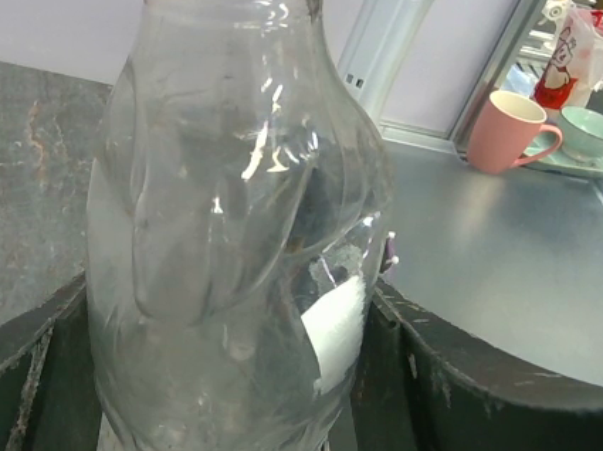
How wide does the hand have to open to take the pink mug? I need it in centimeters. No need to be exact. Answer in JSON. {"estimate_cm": 12}
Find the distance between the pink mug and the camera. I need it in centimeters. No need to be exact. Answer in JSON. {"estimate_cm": 78}
